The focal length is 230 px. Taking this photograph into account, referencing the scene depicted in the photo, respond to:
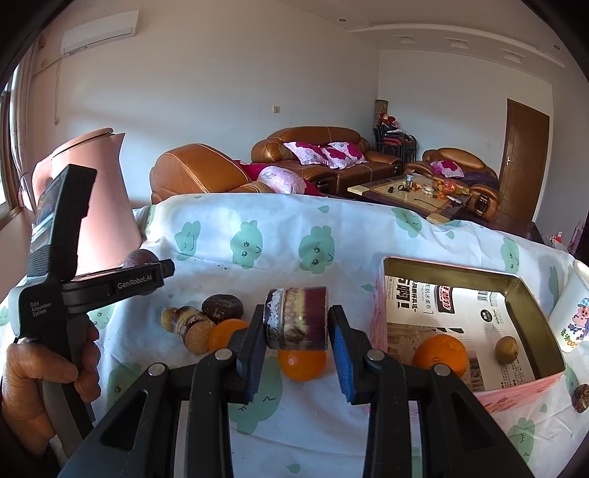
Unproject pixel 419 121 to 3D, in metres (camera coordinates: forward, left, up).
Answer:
(3.223, -2.266, 2.454)

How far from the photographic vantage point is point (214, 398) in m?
0.053

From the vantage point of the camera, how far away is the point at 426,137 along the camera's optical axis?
10.712 ft

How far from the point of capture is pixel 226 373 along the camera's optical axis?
69 mm

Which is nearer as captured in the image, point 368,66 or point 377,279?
point 377,279

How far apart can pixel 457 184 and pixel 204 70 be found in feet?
10.905

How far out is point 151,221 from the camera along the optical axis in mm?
334

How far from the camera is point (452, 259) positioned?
0.227 metres

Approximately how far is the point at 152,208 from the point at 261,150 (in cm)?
228.2

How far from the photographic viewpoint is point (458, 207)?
1422 millimetres

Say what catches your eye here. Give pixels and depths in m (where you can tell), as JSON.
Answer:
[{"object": "open pink tin box", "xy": [530, 291]}, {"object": "striped purple cylinder", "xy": [296, 318], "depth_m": 0.100}]

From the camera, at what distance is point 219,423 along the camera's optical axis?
4.5 centimetres

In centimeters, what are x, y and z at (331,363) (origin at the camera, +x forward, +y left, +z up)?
(16.8, -2.8, -9.0)

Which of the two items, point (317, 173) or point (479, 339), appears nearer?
point (479, 339)

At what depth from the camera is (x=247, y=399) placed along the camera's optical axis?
63 millimetres

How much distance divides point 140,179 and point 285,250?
2200 millimetres

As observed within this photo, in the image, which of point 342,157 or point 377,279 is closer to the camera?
point 377,279

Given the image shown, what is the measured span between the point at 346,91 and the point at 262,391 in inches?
161.08
